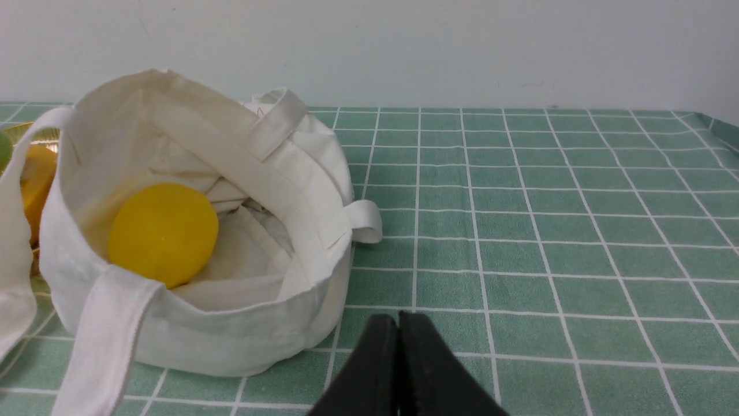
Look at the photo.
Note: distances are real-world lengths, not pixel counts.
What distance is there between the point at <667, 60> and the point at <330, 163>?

Estimated: 41.5 cm.

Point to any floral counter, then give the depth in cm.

I can't see the floral counter here.

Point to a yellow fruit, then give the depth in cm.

<164, 233>, 32.9 cm

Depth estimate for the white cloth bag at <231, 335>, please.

The depth is 26.5 cm.

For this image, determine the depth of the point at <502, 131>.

It's roughly 57.7 cm from the lens.

